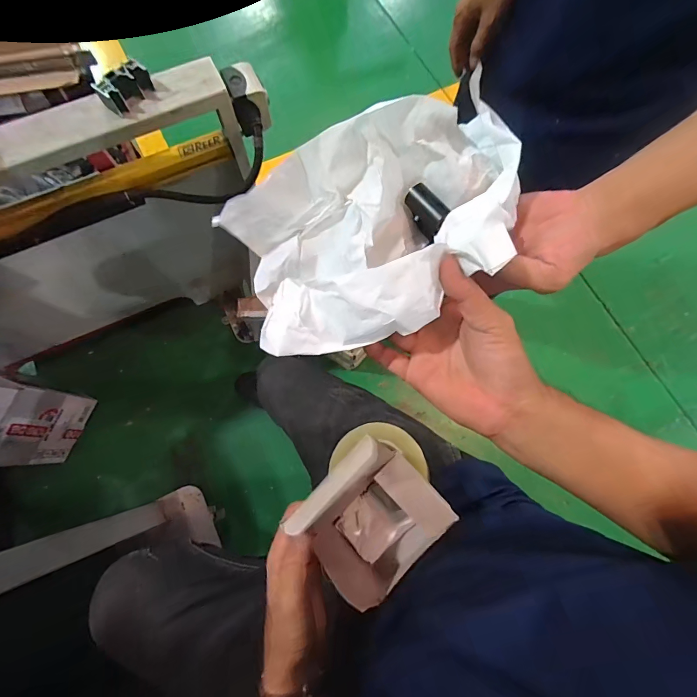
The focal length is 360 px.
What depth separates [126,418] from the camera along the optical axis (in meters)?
1.233

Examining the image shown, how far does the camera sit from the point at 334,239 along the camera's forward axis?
0.990 feet

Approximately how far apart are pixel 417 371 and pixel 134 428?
1209 millimetres

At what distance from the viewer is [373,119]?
25.4cm

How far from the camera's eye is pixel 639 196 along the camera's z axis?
0.941ft

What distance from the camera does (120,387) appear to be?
1.246 meters

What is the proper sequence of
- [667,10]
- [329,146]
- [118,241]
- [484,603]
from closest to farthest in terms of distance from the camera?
[329,146], [484,603], [667,10], [118,241]

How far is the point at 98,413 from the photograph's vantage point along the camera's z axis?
1.228 m

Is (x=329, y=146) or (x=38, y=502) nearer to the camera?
(x=329, y=146)

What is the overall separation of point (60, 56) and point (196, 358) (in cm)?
85.8

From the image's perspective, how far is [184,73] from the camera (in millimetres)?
615

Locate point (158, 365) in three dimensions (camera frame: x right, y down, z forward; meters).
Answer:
(-0.663, 0.061, 1.259)

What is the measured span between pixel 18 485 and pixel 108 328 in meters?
0.533

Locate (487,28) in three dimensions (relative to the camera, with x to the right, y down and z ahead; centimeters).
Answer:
(20.9, -48.0, 53.9)

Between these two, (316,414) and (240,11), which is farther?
(240,11)

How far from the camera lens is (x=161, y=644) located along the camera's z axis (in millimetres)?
496

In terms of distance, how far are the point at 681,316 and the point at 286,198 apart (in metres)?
1.593

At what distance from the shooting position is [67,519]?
1105 millimetres

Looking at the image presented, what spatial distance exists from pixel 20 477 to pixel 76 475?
0.139 meters

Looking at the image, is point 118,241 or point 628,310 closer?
point 118,241

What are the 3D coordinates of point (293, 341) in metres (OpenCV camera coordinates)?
(-0.044, -0.006, 0.291)

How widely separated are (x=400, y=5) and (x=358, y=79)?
0.570 m

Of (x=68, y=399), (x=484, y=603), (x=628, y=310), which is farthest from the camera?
(x=628, y=310)
